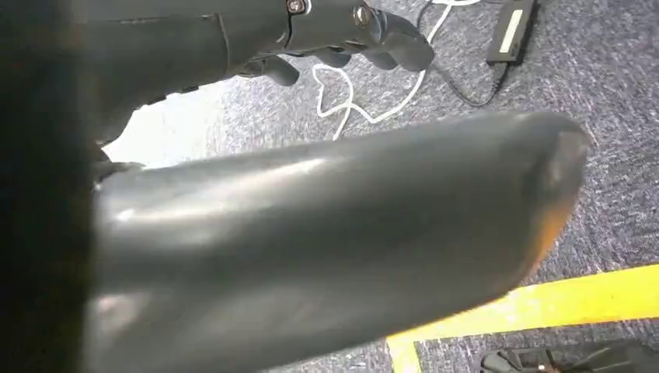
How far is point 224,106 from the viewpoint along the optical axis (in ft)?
3.933

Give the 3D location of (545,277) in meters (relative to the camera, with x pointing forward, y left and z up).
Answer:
(0.453, -0.289, -0.122)

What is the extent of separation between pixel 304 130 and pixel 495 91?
480 mm

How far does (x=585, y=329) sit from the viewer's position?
16.53 inches

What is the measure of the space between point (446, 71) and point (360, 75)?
9.22 inches

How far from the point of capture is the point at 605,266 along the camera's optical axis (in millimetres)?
414

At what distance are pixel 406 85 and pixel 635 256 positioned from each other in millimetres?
483

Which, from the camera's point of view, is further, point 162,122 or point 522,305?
point 162,122

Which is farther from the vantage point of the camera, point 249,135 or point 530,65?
point 249,135

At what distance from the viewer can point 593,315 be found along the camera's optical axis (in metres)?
0.416

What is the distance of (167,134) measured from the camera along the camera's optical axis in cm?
142.9

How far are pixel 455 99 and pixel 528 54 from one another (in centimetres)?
13.4

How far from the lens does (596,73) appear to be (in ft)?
1.537

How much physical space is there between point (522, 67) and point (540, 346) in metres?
0.425

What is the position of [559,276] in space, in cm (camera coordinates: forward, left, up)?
(44.3, -30.2, -11.9)

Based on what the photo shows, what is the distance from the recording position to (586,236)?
0.433 metres

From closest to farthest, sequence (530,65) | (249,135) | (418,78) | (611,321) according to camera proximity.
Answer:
(611,321) → (530,65) → (418,78) → (249,135)

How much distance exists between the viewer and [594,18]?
0.486m

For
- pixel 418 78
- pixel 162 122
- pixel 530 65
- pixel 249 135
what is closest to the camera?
pixel 530 65

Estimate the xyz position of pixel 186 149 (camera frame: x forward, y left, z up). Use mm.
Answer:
(1275, 573, 149)

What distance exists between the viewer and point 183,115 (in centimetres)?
139.0

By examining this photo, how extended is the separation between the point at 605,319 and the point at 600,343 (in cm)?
2.9

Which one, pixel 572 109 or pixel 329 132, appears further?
pixel 329 132
